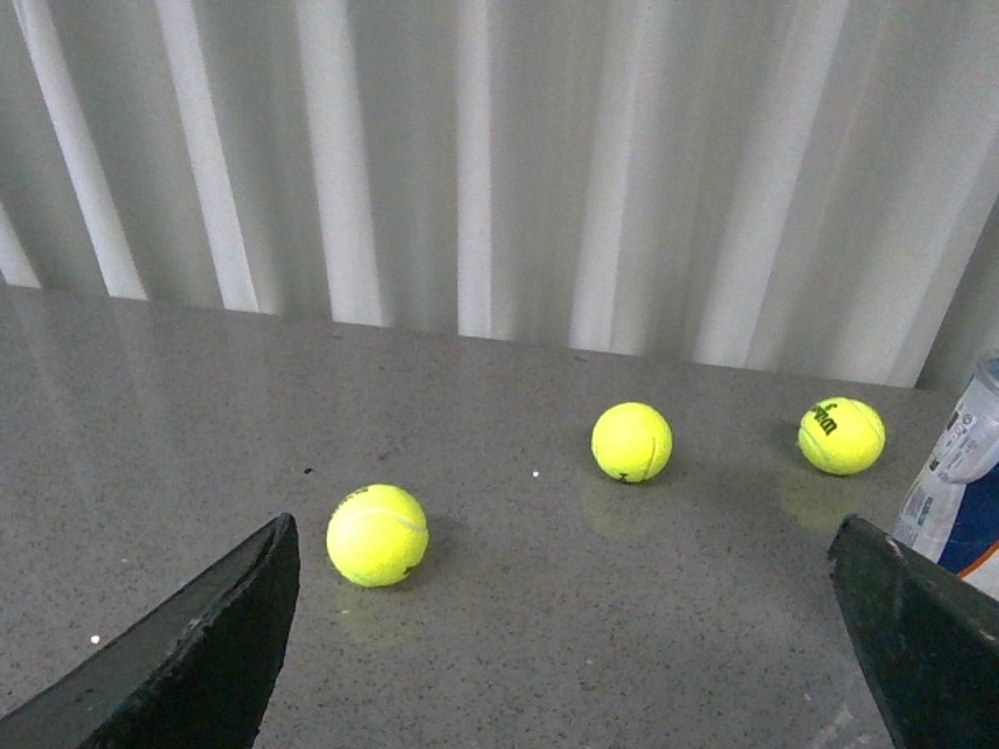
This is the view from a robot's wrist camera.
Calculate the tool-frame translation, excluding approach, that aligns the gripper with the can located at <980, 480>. Right 237 mm / down 130 mm.
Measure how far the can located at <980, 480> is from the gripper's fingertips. Roughly 331 mm.
